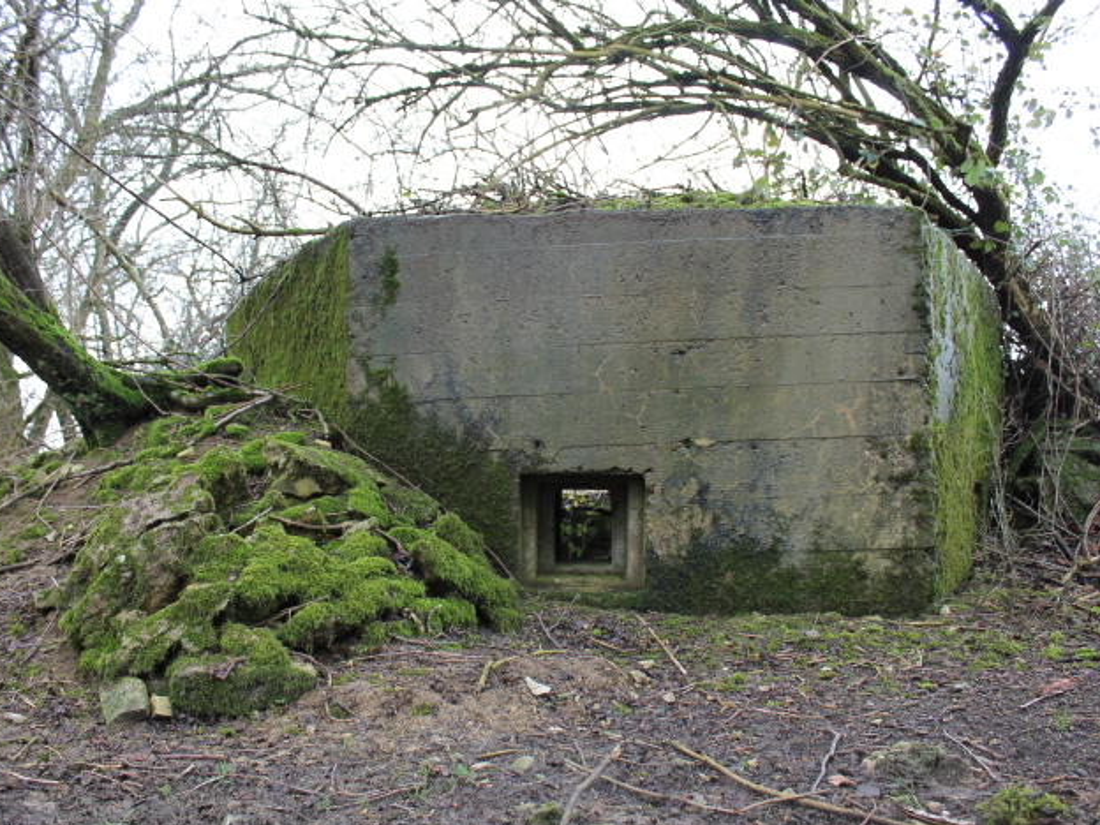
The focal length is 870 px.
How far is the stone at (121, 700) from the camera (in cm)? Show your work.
Endpoints: (99, 700), (148, 700)
True span: about 16.1 cm
Span in pixels = 148 - 99 = 49 px
Distance from the camera = focal length * true span / span in pixels = 870 * 16.1 / 49 = 285.9 cm
